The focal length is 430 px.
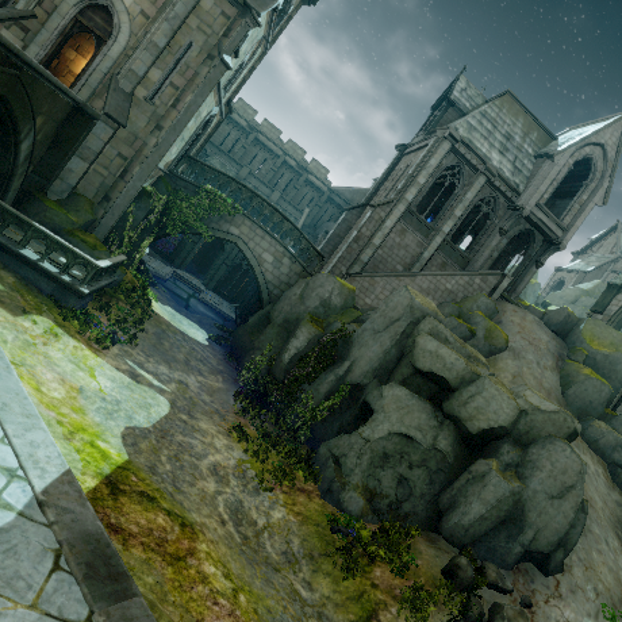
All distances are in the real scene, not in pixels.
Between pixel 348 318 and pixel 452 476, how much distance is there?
8753 millimetres

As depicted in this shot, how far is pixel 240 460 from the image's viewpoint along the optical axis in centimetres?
1386

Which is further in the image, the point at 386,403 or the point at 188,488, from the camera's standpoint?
the point at 386,403

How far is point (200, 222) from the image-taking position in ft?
71.7

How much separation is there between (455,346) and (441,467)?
466 cm

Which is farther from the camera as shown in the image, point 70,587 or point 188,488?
point 188,488

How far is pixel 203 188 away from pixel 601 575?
22.1 metres

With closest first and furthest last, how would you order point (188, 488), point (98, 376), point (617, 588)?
1. point (188, 488)
2. point (98, 376)
3. point (617, 588)

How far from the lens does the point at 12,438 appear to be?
6845 mm

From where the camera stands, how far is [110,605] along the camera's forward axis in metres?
5.51

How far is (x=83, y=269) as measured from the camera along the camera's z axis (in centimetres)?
1615

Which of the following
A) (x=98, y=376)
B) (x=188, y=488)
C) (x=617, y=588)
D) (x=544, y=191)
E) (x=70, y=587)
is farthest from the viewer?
(x=544, y=191)

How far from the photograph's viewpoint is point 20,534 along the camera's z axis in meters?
5.62

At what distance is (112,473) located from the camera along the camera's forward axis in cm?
911

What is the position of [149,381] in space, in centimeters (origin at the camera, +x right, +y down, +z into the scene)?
(-536, 233, 1483)

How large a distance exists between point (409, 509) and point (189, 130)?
18421 mm

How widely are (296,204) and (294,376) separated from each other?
28.0 m

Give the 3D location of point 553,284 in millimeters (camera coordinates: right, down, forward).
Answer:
(34628, -3851, 60064)

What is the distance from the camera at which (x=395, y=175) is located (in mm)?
31640

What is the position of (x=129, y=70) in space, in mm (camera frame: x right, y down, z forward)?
(-7091, -9429, 16811)

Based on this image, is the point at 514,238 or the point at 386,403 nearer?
the point at 386,403

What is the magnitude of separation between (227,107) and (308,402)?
1752cm

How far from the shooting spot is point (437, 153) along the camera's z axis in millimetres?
26145
